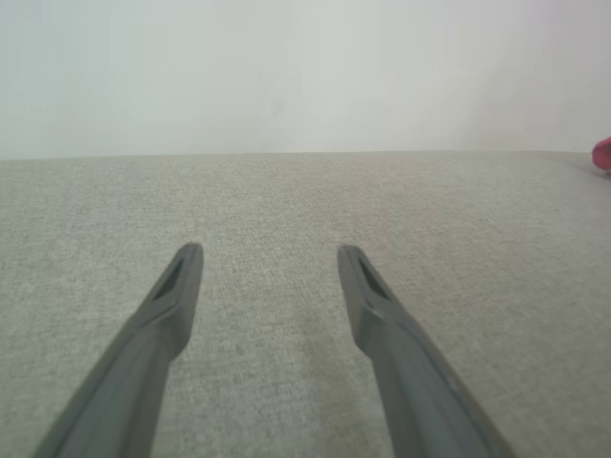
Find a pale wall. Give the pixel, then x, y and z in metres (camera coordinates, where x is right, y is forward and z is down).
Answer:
(229, 62), at (-0.095, 0.423, -0.210)

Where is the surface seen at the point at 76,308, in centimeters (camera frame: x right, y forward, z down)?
(-8.1, 10.8, 2.8)

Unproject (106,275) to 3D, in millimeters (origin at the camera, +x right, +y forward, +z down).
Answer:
(-79, 124, 18)

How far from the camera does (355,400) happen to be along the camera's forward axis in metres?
0.103

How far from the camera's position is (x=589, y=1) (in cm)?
60.5

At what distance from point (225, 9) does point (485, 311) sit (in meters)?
0.416

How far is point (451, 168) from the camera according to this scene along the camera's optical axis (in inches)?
12.65

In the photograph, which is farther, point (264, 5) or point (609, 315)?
point (264, 5)

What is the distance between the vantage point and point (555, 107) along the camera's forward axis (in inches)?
27.78

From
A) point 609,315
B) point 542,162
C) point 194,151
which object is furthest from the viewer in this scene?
point 194,151

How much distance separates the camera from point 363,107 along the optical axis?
1.751 feet

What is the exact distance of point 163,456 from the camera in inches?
3.07

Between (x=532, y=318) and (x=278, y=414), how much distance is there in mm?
119

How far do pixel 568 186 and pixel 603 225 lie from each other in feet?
0.274

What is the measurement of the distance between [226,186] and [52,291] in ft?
0.403

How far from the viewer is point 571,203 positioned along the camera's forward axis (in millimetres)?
284

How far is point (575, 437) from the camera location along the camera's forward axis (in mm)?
109

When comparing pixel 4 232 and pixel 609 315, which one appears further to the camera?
pixel 609 315
